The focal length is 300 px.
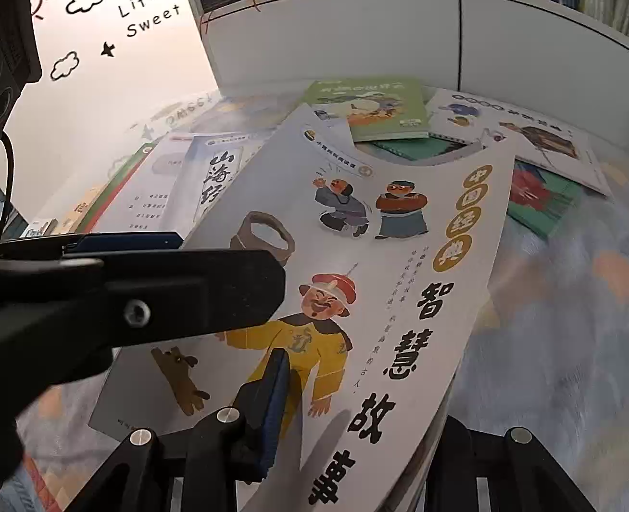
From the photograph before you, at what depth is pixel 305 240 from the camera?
0.173m

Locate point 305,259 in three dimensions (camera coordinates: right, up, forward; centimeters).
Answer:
(-0.5, -0.2, 16.5)

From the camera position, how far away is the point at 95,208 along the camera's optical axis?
283mm

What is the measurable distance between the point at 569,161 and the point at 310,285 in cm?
29.1

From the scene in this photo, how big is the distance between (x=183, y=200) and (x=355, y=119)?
19.1 cm

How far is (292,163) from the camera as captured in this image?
0.664 ft

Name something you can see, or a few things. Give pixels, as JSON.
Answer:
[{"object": "wall sticker", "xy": [150, 9]}]

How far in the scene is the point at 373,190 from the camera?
19.3 cm

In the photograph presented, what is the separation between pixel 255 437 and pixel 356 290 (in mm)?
91

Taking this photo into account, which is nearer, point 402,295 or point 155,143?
point 402,295

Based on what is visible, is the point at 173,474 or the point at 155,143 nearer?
the point at 173,474

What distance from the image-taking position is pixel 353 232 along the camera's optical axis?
17.4 cm

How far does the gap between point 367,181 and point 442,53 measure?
0.336 m

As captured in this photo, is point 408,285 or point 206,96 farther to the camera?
point 206,96

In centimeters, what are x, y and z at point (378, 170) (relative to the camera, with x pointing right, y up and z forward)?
(4.5, 6.2, 20.5)

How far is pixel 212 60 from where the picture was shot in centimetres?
52.5

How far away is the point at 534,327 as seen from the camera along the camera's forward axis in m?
0.131

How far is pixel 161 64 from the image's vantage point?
1325 millimetres
